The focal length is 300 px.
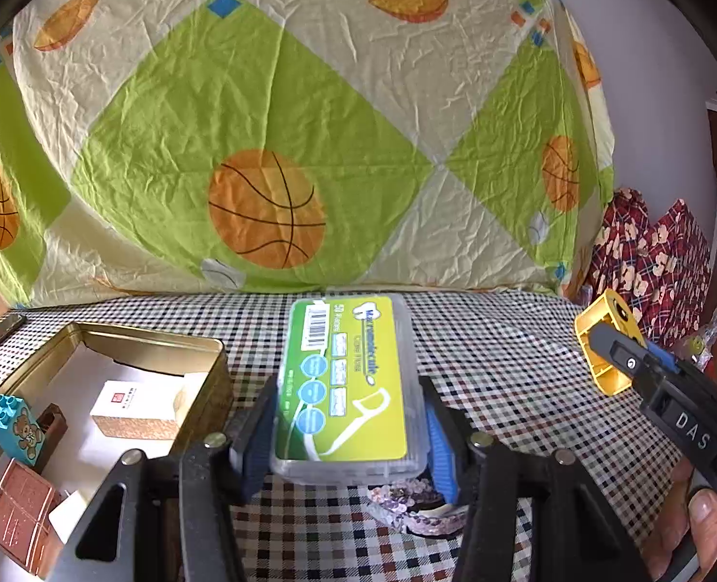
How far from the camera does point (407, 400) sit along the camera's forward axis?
0.10 m

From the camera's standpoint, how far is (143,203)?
0.30 metres

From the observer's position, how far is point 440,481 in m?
0.07

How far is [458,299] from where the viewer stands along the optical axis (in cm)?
46.2

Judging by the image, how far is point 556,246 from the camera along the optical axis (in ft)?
1.67

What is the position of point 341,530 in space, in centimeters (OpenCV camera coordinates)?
(-0.8, 13.7, 12.9)

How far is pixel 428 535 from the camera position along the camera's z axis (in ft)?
0.39

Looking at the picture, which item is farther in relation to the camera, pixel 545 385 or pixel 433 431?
pixel 545 385

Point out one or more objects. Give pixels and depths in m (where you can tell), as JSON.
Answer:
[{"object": "open gold tin", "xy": [202, 352], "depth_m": 0.214}, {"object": "clear dental floss pick box", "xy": [345, 381]}, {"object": "blue bear brick", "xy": [14, 427]}, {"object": "checked cloth", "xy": [502, 364], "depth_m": 0.308}]

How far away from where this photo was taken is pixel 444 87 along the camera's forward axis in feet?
1.16

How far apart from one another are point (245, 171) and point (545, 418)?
431 mm

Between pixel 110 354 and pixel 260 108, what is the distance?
0.33 meters

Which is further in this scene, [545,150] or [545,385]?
[545,150]

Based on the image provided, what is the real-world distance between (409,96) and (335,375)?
1.309 ft

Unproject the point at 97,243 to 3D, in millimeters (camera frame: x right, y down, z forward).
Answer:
(-383, -78, 306)

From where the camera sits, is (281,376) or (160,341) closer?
(281,376)

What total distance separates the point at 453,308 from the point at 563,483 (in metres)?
0.40

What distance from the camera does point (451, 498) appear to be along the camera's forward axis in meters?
0.06
